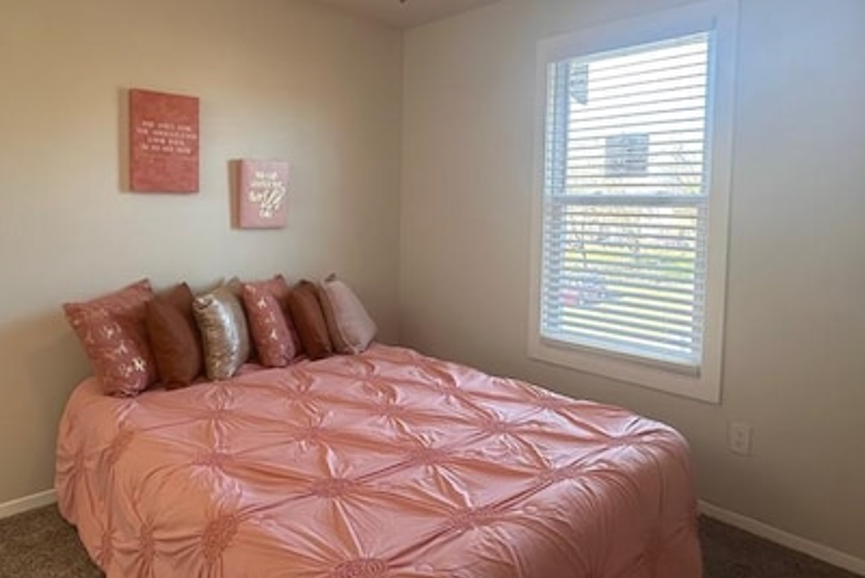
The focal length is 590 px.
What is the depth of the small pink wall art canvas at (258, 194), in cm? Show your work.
Endpoints: (261, 160), (261, 229)
Actual size ~ 37.8 cm
Size in pixels = 229 - 160 = 69 px
Distance from the camera = focal length * actual size / size in pixels = 590 * 37.8 / 69 = 323.2 cm
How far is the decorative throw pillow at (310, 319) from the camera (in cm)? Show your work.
Endpoints: (297, 281), (321, 358)
Actual size ~ 39.8 cm
Size in pixels = sqrt((321 - 297)**2 + (358 - 281)**2) = 81 px
Distance from the camera = focal length * actual size / size in pixels = 590 * 39.8 / 81 = 289.9 cm
